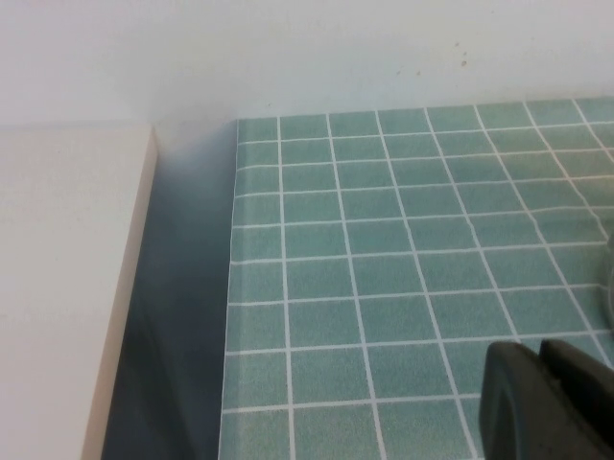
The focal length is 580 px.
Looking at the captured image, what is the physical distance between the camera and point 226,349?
39.0 centimetres

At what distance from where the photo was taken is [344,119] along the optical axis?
0.613m

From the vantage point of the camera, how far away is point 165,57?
56.4 centimetres

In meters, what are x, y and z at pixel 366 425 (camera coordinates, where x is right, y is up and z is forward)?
(0.037, -0.111, 0.344)

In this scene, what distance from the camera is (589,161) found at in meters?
0.539

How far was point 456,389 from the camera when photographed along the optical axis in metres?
0.360

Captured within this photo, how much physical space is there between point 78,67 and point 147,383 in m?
0.458

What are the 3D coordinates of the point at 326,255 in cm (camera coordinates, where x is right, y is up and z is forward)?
(1.8, -1.4, 45.6)

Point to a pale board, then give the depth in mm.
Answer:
[67,287], 442 mm

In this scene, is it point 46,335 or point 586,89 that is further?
point 586,89

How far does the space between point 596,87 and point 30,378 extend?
1.947 ft

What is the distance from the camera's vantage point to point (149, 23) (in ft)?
1.774

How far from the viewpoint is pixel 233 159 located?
0.644 meters

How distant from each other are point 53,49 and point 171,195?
0.633 ft

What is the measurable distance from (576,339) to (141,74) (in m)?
0.451

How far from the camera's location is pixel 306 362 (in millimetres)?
379

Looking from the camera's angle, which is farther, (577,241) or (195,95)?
(195,95)
